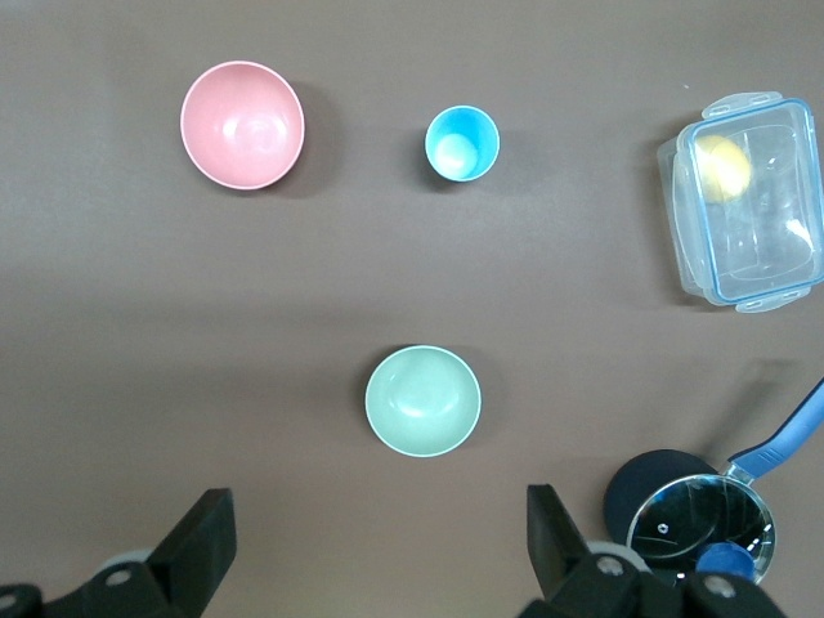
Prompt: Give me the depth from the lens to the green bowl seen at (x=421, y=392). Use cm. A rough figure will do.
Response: approx. 62 cm

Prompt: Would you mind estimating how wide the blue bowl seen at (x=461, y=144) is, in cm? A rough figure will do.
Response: approx. 8 cm

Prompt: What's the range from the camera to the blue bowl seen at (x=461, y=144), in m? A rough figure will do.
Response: approx. 0.59 m

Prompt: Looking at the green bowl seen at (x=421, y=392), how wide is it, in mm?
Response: approx. 138 mm

